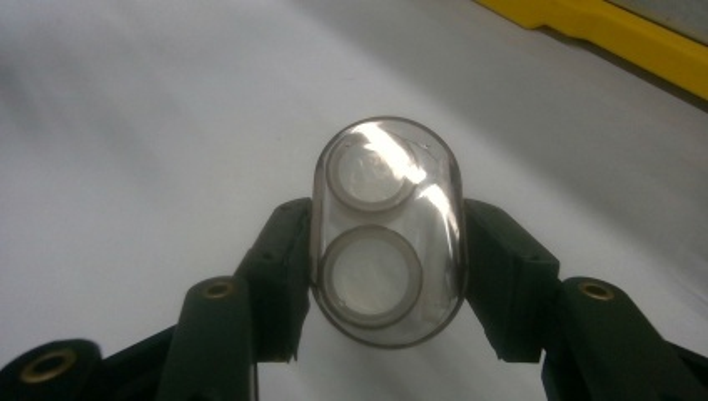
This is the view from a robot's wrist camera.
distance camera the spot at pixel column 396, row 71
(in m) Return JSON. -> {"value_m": 0.205}
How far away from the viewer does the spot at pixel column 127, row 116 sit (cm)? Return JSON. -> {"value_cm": 19.5}
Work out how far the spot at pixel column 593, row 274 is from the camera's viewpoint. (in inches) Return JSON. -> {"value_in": 5.7}
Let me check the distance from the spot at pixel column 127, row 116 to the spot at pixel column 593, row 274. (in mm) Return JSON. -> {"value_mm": 237}
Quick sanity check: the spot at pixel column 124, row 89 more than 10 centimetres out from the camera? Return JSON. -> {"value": true}
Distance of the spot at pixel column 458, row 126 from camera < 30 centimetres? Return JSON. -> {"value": true}
